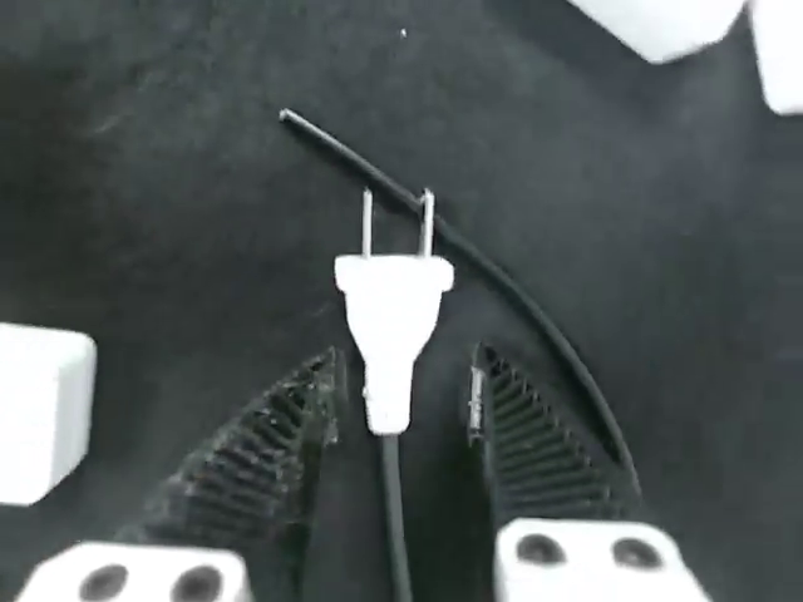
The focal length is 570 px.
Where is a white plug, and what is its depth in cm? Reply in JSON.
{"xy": [394, 291], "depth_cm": 11.6}
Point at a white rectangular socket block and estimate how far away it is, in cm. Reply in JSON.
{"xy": [773, 59], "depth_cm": 12.3}
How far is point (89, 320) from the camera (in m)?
0.120
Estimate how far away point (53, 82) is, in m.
0.112
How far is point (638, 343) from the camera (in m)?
0.133
